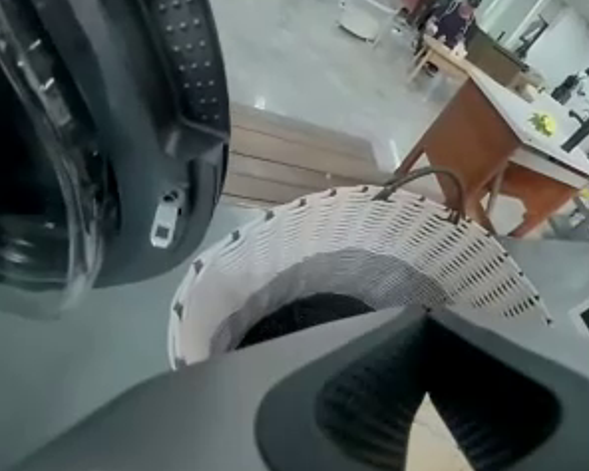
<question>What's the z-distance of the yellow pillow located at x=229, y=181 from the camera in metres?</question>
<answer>I can't answer that: there isn't a yellow pillow in the photo.</answer>
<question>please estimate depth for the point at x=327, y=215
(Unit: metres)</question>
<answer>The scene depth at the point at x=327, y=215 is 0.36m.</answer>
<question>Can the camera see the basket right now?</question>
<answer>yes</answer>
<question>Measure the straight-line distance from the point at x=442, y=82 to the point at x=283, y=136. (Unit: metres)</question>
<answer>The point at x=283, y=136 lies at a distance from the point at x=442, y=82 of about 2.62m.</answer>
